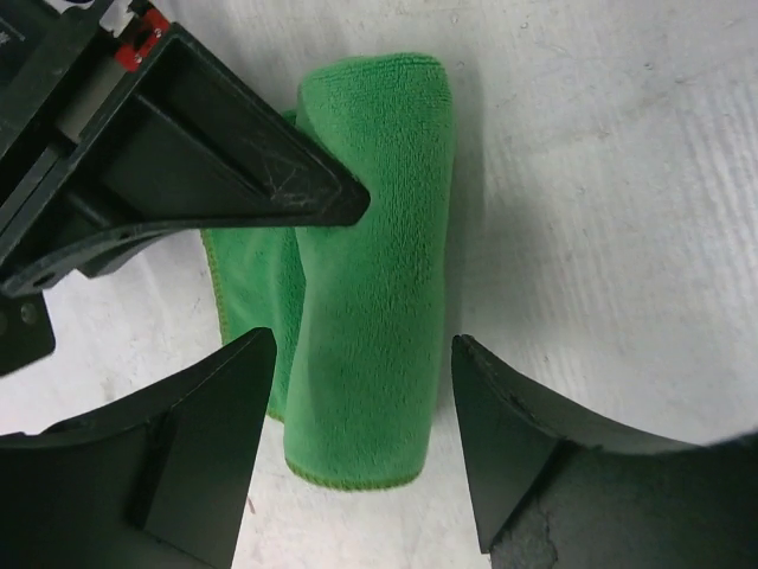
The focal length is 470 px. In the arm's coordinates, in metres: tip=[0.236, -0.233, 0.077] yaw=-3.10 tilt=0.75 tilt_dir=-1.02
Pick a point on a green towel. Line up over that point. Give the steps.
Green towel: at (353, 396)
Going straight down, the gripper lands at: (384, 327)
Error right in the picture ≈ -0.009 m
Error up in the picture ≈ -0.026 m
Picture right, in the arm's axes = (cos(yaw), sin(yaw)) = (cos(-3.10), sin(-3.10)) = (-0.999, -0.042)
Picture up, in the arm's axes = (-sin(yaw), cos(yaw)) = (0.042, -0.999)
Move = error right × picture right + error up × picture up = -0.009 × (-0.999, -0.042) + (-0.026) × (0.042, -0.999) = (0.008, 0.026) m
Goal = tip + move = (0.236, -0.233) + (0.008, 0.026) = (0.244, -0.207) m
Distance to move = √(0.008² + 0.026²) = 0.027 m
Lined up to begin with (within 0.02 m)? 0.027 ≥ 0.02, so no
